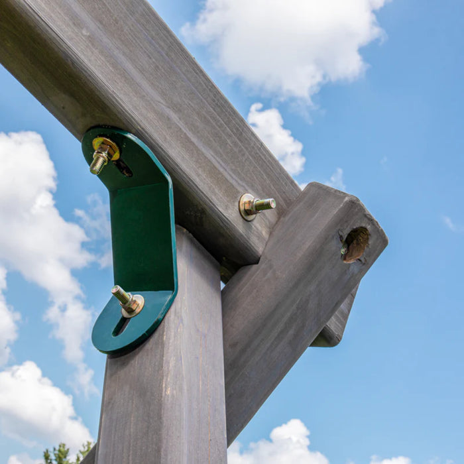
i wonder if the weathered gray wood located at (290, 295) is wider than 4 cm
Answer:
yep
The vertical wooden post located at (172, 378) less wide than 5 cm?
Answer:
nope
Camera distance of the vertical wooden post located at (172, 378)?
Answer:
53.7 cm
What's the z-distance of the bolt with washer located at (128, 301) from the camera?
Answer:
57.4 cm
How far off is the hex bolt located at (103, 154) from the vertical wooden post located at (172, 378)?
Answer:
18.6 cm
